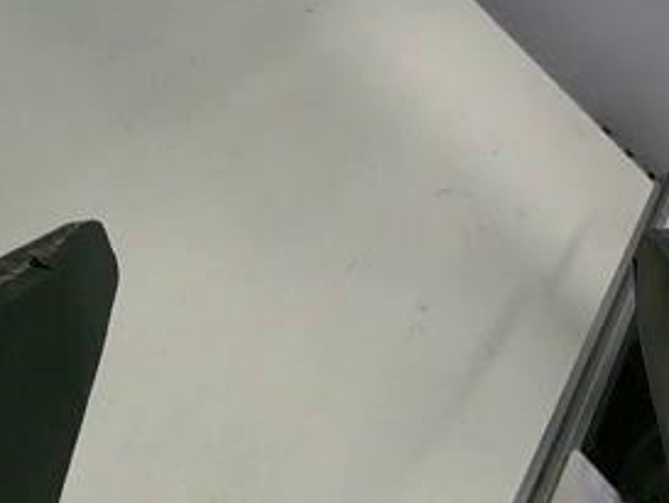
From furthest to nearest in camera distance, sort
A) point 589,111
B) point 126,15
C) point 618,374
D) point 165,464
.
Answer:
point 589,111
point 618,374
point 126,15
point 165,464

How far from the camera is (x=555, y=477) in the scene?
573mm

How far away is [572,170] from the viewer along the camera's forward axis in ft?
2.526

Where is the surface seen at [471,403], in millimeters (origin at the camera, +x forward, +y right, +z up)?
(572, 81, -88)

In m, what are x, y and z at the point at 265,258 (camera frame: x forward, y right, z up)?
(0.541, -0.037, -0.003)

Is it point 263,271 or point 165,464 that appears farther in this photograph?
point 263,271

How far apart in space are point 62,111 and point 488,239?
0.975ft

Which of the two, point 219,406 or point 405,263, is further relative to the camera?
point 405,263

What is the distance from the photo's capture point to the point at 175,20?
0.598 m

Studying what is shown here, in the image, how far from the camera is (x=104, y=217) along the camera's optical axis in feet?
1.630

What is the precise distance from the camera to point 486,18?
0.819 metres

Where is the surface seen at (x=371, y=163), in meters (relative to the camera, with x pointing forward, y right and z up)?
(0.634, 0.025, 0.059)

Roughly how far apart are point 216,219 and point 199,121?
6.7cm

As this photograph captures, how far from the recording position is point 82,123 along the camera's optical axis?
519 mm

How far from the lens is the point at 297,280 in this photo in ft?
1.794

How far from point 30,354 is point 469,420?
46.0cm

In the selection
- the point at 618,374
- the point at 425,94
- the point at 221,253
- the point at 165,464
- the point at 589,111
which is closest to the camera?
the point at 165,464

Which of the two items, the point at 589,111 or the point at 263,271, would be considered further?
the point at 589,111

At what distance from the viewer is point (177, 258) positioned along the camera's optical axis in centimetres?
50.9

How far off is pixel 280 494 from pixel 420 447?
94 mm

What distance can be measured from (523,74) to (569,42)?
3.56 inches

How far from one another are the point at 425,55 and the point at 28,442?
642 millimetres

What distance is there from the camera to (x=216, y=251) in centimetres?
52.6
